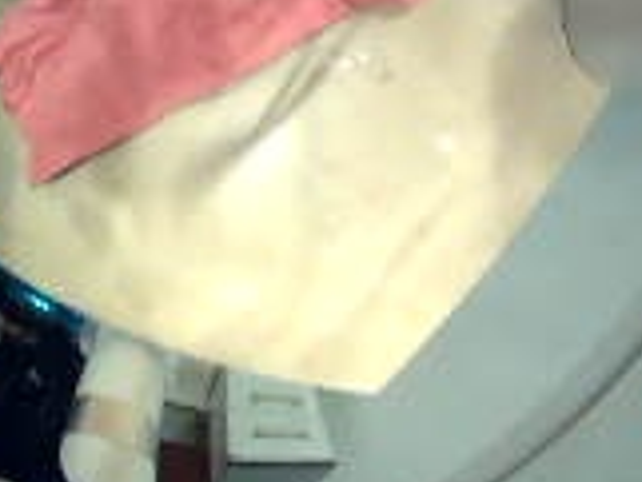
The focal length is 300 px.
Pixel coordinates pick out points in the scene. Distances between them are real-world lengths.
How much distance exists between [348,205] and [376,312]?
14.7 cm

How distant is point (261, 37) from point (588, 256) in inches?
31.42

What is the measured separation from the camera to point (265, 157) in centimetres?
24.2

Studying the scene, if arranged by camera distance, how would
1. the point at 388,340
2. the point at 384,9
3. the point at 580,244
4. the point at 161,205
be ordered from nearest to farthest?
1. the point at 384,9
2. the point at 161,205
3. the point at 388,340
4. the point at 580,244

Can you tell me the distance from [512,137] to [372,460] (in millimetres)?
1089

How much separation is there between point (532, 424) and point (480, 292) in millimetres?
391

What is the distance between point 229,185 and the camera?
0.248m

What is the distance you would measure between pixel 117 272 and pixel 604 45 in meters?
0.533

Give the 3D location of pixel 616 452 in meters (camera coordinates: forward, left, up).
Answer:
(0.344, -0.580, -0.474)

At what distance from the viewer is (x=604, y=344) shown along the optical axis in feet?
1.504

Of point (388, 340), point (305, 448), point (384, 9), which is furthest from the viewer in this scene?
point (305, 448)

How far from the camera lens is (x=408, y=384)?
89.4cm

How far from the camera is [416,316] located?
1.209ft

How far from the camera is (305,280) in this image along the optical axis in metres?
0.308

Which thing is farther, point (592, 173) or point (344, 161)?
point (592, 173)

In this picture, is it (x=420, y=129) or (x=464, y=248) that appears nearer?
(x=420, y=129)

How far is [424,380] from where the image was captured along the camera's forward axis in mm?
848

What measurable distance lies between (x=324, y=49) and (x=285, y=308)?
250 mm

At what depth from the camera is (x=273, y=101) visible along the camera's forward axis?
0.726 ft

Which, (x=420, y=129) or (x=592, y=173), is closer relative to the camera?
(x=420, y=129)

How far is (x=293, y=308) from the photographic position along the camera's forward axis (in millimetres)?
323

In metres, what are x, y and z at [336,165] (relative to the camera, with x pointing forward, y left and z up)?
(0.255, -0.013, 0.065)

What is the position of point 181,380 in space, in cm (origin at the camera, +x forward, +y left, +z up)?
(144.1, 74.0, -71.1)
